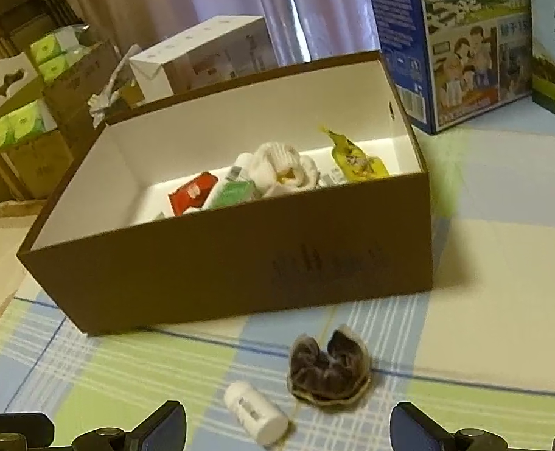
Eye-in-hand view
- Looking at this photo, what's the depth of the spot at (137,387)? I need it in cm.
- 36.0 cm
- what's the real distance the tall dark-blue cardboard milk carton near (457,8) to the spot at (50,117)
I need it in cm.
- 103.6 cm
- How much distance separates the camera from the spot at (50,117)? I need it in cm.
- 109.6 cm
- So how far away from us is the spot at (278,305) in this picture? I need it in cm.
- 37.4 cm
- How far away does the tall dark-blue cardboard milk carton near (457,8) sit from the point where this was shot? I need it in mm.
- 437 mm
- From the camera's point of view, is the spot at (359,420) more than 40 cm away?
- no
